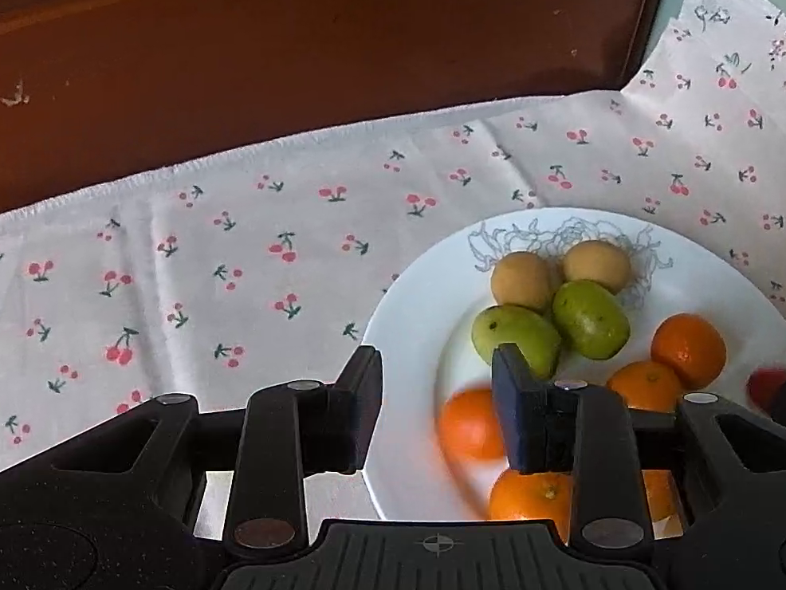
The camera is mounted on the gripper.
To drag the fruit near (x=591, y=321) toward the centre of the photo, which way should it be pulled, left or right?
Left
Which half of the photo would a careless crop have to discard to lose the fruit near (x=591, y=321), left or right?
Right
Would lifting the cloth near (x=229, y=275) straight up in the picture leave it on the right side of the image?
No
